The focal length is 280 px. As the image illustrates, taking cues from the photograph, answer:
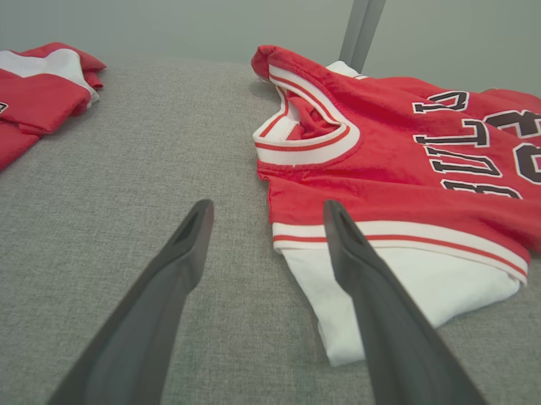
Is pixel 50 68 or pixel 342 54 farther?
pixel 342 54

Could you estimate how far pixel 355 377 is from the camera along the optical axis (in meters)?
0.128

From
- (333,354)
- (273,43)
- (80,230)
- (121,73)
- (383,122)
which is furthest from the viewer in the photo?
(273,43)

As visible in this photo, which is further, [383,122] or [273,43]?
[273,43]

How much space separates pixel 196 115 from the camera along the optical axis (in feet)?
0.785

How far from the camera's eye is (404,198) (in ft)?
0.590

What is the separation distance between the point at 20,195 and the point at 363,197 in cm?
21.8

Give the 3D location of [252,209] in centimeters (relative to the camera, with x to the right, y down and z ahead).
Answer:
(-1.2, 0.4, 17.8)

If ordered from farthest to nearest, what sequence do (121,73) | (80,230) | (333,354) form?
(121,73) > (80,230) > (333,354)

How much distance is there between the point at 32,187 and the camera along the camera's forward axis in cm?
16.6

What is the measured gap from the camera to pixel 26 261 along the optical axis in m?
0.137

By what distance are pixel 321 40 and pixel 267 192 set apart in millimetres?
581

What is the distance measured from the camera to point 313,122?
0.215m

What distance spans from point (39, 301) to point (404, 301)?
15.8 centimetres

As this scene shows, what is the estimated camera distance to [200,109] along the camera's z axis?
24.7 centimetres

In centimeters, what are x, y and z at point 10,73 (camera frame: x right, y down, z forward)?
(-21.9, -10.9, 21.1)

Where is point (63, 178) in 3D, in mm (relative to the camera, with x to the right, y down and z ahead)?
(-137, -16, 174)

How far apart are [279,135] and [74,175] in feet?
0.477

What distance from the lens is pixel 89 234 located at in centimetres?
15.2

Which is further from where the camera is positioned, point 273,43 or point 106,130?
point 273,43

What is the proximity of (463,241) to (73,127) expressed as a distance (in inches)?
11.32

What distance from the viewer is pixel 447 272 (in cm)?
15.3

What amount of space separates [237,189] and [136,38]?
1.955ft
